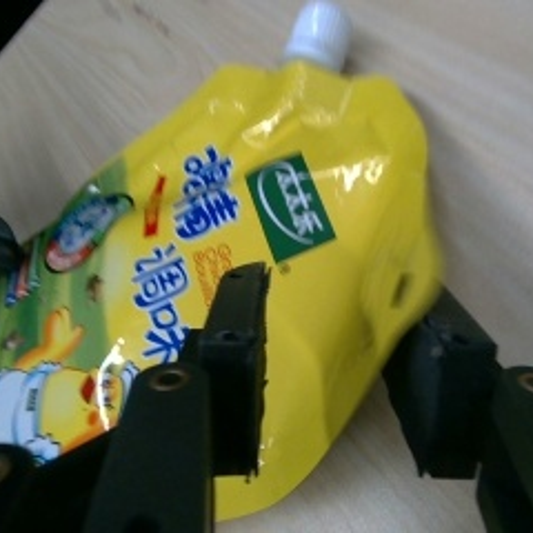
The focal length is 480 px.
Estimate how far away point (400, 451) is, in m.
0.120
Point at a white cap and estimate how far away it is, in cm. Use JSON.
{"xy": [316, 29], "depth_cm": 16.2}
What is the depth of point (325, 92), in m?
0.151
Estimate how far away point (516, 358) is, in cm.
11.5
